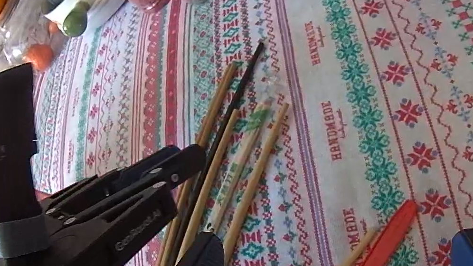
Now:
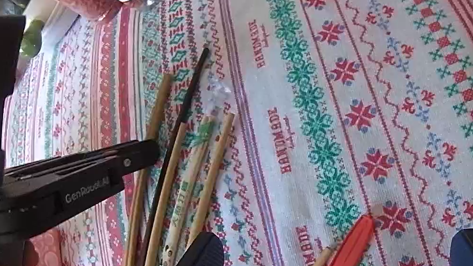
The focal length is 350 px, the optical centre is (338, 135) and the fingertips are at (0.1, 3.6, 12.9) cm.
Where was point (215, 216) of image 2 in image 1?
[262, 197]
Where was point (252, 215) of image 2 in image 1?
[300, 198]
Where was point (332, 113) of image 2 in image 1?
[382, 109]
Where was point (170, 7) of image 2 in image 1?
[224, 3]
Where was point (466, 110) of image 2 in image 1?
out of view
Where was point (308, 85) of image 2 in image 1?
[361, 83]
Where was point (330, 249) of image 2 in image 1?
[374, 231]
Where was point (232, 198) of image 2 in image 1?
[281, 181]
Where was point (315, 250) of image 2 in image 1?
[359, 231]
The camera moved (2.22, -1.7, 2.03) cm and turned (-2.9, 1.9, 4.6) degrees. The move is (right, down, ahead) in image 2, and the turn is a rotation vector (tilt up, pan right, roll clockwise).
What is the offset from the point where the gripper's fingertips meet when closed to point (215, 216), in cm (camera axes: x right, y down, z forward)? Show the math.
In image 1: (262, 197)
Lens distortion: too large to triangulate
Depth by eye ≈ 20.5 cm
Right of the camera ≈ -7.7 cm
Down from the camera ≈ 5.0 cm
From the fingertips = (right, down, depth) − fingertips = (-7.7, 5.0, 20.5) − (0.1, 3.6, 12.9) = (-7.8, 1.4, 7.6) cm
Between the fingers? no
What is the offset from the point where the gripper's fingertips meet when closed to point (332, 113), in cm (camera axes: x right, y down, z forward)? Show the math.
In image 1: (382, 109)
Lens distortion: small
With the camera's turn undone = (382, 109) rotated by (2.9, -1.9, -4.6) degrees = (368, 88)
Disparity in x = 368 − 332 = 36 px
Pixels from centre = 368 − 338 = 30 px
Depth = (focal length × move right − pixels from centre × move ahead) / disparity = (350 × 2.22 − 30 × 2.03) / 36 = (777 − 60.9) / 36 = 716.1 / 36 = 19.9 cm
Right of the camera = (x − centre x) × depth / focal length = (332 − 338) × 19.9 / 350 = -0.3 cm
Down from the camera = (y − centre y) × depth / focal length = (113 − 135) × 19.9 / 350 = -1.3 cm
From the fingertips = (right, down, depth) − fingertips = (-0.3, -1.3, 19.9) − (0.1, 3.6, 12.9) = (-0.4, -4.9, 7.0) cm
Between the fingers? no
